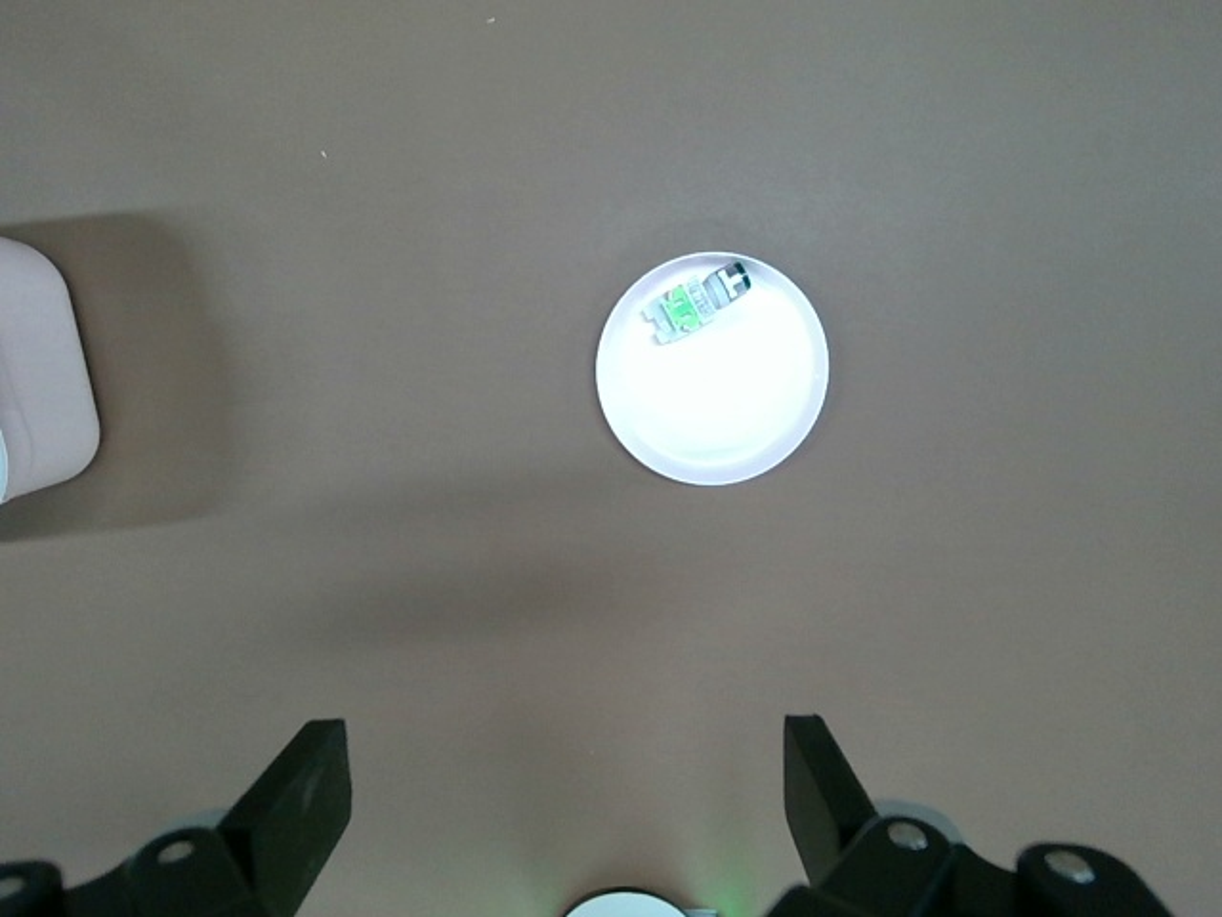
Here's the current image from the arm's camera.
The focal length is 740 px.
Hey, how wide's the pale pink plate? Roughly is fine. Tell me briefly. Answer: It measures about 19 cm.
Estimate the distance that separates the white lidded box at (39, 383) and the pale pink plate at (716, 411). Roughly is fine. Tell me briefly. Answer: My estimate is 52 cm.
